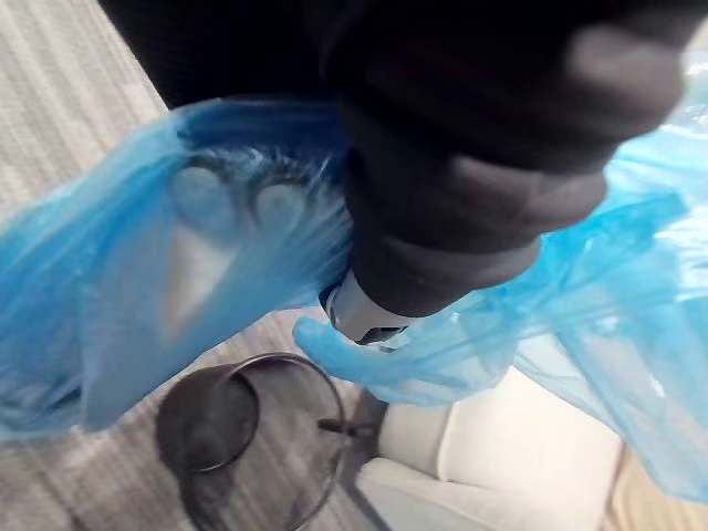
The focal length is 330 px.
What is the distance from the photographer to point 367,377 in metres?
0.163

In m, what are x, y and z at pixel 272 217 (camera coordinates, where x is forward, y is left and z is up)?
(0.097, 0.026, 0.017)

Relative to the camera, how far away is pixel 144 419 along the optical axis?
1.863 ft

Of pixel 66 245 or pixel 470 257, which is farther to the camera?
pixel 66 245

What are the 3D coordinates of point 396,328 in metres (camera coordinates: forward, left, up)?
(0.120, -0.012, -0.019)

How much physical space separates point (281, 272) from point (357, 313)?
0.029 metres

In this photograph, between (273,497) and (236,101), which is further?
(273,497)

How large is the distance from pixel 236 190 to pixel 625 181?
126 mm

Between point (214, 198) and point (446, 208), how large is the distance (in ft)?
0.211

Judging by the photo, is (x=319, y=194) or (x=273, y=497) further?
(x=273, y=497)

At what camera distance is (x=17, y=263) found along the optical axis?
118 mm

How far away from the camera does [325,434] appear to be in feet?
2.496

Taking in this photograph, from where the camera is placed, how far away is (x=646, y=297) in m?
0.132

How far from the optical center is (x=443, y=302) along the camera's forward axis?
9.0 centimetres

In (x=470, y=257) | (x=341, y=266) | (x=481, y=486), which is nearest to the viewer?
(x=470, y=257)

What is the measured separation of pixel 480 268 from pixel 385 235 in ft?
0.075

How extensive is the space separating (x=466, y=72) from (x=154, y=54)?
0.188ft

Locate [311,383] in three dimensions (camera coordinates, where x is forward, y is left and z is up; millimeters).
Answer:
(755, 113, -243)

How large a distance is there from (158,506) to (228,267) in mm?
673

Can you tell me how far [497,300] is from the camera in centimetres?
12.1

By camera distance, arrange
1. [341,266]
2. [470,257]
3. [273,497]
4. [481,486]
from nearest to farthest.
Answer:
[470,257] < [341,266] < [481,486] < [273,497]

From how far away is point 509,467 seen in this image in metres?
0.494

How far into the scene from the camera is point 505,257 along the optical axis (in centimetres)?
7.5
